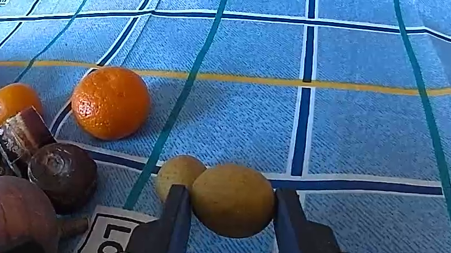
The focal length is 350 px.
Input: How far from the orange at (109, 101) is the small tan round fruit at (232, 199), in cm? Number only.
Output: 10.5
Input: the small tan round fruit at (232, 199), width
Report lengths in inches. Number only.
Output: 1.1
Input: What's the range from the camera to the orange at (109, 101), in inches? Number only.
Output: 7.2
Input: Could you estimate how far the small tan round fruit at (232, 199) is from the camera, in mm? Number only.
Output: 109
